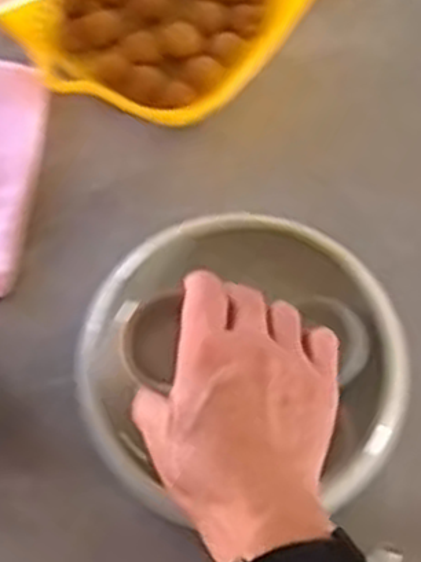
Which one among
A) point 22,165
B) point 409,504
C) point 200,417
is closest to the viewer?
point 200,417

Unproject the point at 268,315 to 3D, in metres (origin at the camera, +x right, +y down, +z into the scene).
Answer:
(0.032, 0.019, 0.562)

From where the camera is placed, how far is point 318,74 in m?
0.729

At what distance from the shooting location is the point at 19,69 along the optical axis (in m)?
0.685

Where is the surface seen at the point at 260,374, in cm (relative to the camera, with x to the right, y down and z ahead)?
(2.5, 4.7, 51.4)

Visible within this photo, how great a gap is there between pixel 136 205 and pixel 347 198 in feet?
0.482

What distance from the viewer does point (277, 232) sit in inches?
24.98

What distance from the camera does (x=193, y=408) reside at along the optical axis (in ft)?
1.661

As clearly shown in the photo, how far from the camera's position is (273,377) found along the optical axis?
517mm

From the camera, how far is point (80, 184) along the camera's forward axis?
2.308ft

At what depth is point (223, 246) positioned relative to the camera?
0.633 m

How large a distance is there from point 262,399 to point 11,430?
207mm

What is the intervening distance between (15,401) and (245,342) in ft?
0.636

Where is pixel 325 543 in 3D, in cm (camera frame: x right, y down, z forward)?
(5.2, 12.0, 46.4)

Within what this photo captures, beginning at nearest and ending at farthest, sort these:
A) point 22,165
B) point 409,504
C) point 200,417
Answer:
point 200,417
point 409,504
point 22,165

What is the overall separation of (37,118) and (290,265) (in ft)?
0.676

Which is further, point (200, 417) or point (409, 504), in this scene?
point (409, 504)

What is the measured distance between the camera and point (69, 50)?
71.1cm

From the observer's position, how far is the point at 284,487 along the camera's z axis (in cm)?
49.3

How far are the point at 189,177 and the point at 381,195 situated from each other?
0.135 metres

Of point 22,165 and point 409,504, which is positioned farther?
point 22,165

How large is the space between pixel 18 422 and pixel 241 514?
0.217m
